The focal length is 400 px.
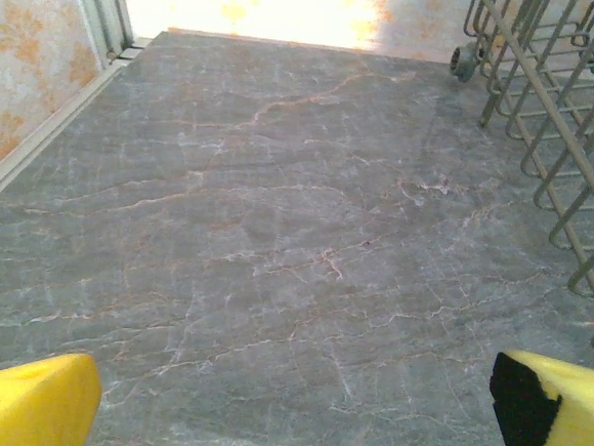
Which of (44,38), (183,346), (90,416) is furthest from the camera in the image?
(44,38)

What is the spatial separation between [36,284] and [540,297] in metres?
0.279

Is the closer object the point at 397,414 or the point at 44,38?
the point at 397,414

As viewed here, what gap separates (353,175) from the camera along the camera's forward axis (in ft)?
0.964

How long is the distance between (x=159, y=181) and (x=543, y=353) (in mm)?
250

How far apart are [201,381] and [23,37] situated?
36.3 centimetres

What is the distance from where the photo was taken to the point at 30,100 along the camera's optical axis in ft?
1.235

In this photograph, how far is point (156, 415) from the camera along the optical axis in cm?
17.2

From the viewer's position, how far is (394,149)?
1.048ft

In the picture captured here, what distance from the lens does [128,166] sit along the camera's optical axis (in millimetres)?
288

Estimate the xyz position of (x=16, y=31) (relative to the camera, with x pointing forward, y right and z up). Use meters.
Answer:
(0.351, -0.250, 0.171)

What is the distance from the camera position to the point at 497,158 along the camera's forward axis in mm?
319

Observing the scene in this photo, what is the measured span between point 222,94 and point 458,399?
302 mm

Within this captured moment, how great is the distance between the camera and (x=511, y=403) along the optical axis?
8.6 centimetres

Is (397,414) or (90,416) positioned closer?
(90,416)

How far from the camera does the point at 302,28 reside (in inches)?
17.57

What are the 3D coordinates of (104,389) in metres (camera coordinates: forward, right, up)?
(0.178, -0.087, -0.075)

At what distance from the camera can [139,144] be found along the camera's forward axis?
0.307 m

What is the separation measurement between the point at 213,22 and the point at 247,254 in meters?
0.339

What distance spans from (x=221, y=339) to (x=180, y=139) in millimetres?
176

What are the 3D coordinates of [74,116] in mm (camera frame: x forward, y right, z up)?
(328, -185, 88)

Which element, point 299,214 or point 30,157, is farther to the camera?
point 30,157

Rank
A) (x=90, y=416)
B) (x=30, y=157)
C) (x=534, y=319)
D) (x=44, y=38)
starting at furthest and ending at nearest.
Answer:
(x=44, y=38)
(x=30, y=157)
(x=534, y=319)
(x=90, y=416)
